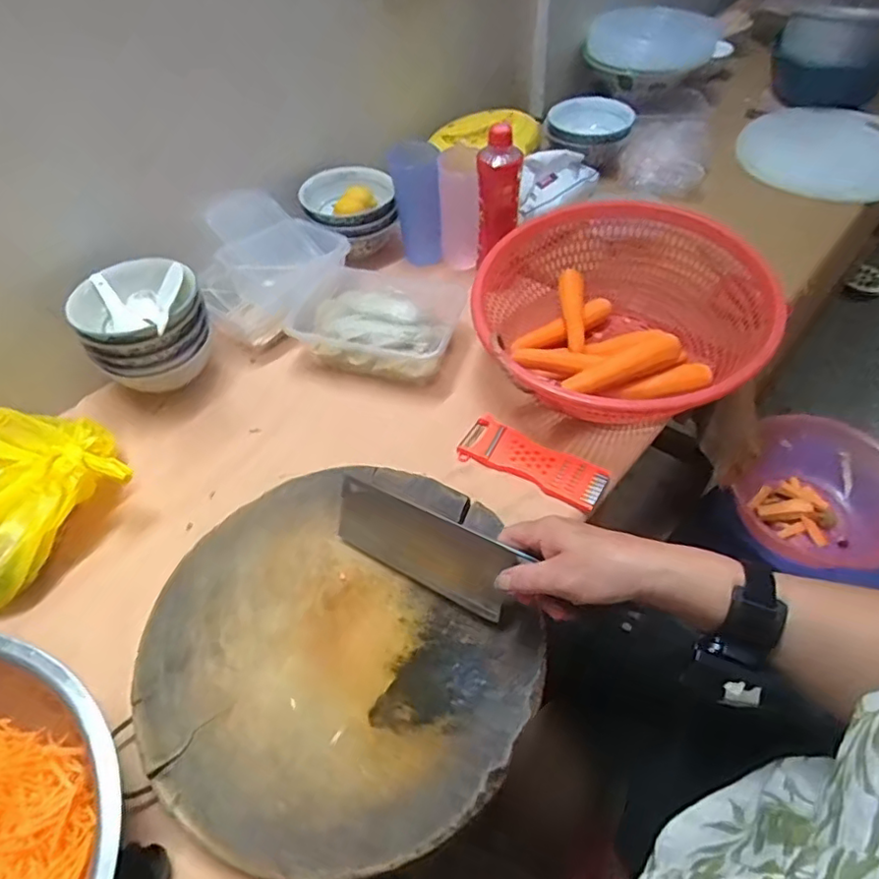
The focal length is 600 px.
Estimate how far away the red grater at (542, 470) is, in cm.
69.6
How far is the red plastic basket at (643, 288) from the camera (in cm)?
75.6
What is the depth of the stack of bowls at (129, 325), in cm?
76.4
